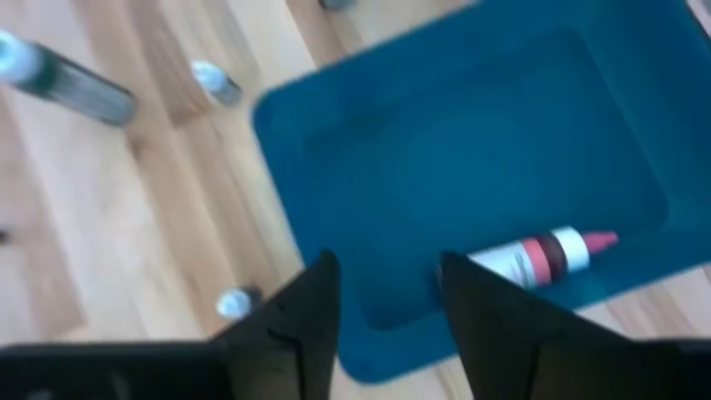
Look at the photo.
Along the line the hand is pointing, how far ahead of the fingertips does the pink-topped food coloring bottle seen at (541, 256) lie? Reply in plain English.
104 millimeters in the pointing direction.
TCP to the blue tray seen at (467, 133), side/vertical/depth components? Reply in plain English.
Should be 73 millimeters to the right, 8 millimeters up and 180 millimeters forward.
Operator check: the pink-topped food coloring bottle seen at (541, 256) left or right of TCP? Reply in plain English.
Right.
